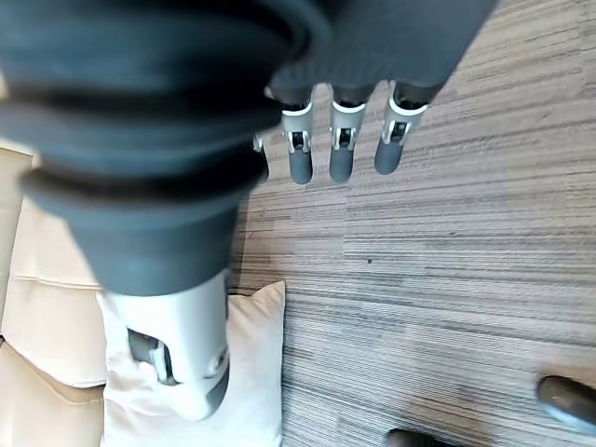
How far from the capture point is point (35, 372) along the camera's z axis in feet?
2.002

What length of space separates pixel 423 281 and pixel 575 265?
22.1 centimetres

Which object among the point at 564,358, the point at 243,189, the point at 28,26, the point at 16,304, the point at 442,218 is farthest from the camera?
the point at 16,304

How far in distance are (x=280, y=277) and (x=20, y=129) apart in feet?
2.393

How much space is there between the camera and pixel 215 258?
0.071m

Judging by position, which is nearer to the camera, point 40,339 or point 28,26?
point 28,26

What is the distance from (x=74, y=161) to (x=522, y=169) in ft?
2.139

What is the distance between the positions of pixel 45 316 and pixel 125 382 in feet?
0.800

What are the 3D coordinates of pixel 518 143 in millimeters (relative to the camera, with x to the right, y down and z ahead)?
(411, -164, 520)

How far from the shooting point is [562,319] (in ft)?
1.488

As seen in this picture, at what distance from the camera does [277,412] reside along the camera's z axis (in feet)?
2.293

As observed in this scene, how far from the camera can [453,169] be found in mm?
572

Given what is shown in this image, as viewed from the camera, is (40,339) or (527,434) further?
(40,339)

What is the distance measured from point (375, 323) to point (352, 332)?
56 mm

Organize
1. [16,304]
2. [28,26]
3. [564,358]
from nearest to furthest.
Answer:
[28,26]
[564,358]
[16,304]

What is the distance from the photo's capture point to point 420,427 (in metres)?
0.539

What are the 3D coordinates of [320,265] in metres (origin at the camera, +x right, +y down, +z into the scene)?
(0.087, 0.069, 0.702)

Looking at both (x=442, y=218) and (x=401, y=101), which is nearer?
(x=401, y=101)

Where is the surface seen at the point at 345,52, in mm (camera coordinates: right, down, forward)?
(12, -38, 61)

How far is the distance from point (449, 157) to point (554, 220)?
7.87 inches

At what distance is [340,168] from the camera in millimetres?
187

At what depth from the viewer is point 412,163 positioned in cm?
62.0

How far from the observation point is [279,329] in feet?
2.376
